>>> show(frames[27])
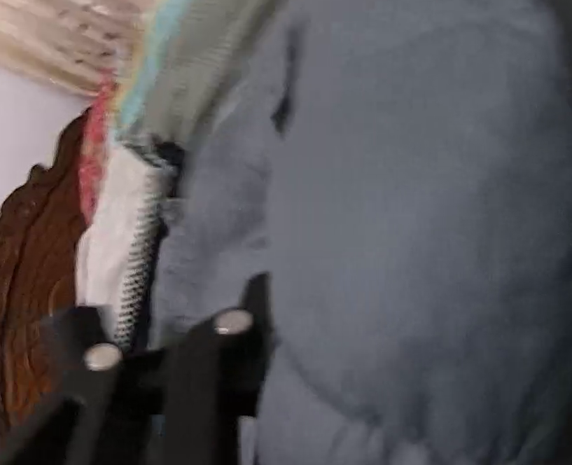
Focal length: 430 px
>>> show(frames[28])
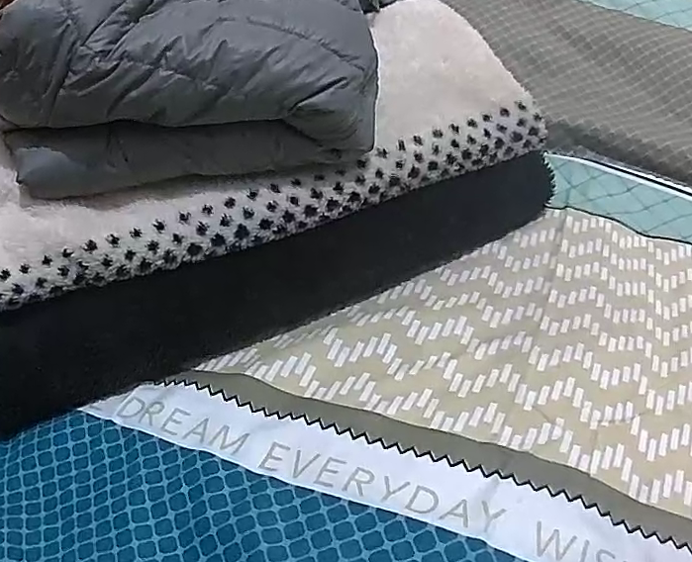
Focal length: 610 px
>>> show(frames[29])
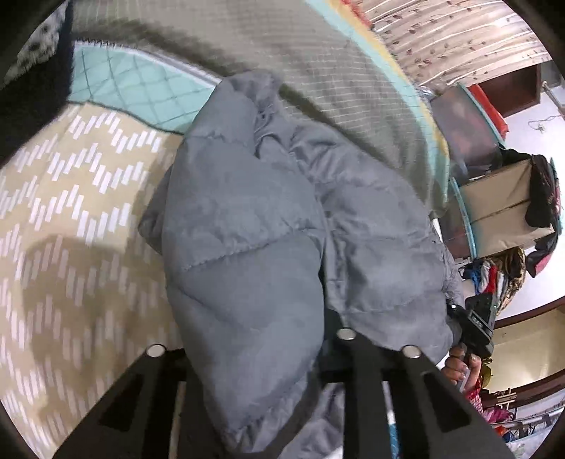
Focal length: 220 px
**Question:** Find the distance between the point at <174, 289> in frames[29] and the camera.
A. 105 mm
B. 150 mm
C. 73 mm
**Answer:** C

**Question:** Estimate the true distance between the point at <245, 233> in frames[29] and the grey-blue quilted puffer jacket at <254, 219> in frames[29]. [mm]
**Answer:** 8 mm.

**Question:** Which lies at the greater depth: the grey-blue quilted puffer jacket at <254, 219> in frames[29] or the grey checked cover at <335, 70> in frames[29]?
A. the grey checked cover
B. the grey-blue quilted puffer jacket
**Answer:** A

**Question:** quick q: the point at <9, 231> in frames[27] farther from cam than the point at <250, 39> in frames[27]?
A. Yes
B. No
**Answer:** A

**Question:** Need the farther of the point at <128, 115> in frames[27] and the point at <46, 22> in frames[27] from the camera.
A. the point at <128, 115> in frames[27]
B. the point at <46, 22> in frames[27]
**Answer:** B

